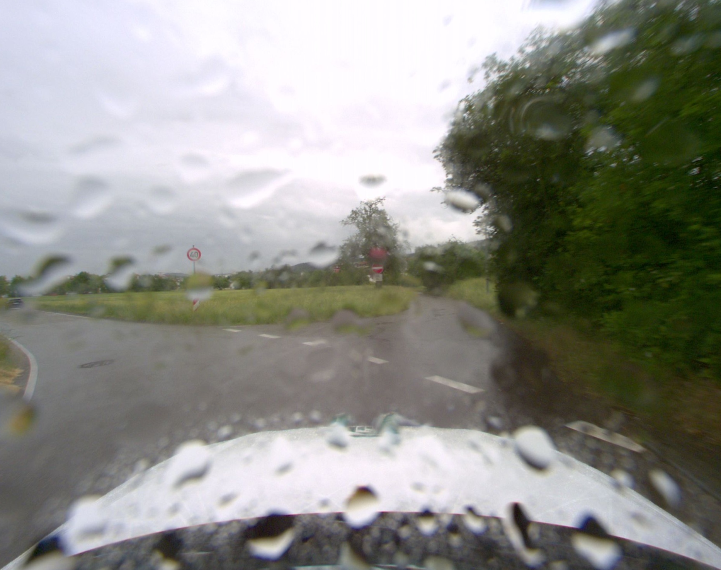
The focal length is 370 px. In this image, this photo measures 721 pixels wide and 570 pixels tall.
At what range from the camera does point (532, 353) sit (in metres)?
7.53

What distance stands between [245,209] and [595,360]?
15354mm

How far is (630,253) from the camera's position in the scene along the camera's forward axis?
17.7 ft

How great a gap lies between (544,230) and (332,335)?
6233 mm

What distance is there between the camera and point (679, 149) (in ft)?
12.3

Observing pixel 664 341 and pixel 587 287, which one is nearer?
pixel 664 341

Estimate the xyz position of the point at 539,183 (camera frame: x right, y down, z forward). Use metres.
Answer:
(3.61, -2.03, 7.57)

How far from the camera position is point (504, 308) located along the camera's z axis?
44.4 feet

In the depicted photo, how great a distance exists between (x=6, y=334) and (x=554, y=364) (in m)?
12.3

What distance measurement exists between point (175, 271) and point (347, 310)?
7.75 metres

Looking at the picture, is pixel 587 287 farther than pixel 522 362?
No

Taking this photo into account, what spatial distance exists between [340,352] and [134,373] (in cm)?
406

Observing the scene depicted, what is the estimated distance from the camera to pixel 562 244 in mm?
7736

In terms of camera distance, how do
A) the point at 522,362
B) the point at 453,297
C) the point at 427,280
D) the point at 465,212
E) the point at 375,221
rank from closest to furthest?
the point at 522,362, the point at 465,212, the point at 453,297, the point at 375,221, the point at 427,280

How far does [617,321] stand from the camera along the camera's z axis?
5.16m

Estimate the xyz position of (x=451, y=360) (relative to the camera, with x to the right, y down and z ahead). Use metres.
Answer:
(1.72, 1.40, 7.10)

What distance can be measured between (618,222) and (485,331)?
6022mm

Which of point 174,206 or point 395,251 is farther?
point 395,251

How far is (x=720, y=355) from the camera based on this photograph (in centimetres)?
379

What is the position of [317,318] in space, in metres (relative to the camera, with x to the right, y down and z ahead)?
(-1.84, 1.40, 15.87)

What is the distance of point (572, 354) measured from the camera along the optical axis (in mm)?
5969

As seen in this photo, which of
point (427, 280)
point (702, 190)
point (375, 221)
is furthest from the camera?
point (427, 280)

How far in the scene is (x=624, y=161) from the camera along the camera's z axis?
4629 millimetres
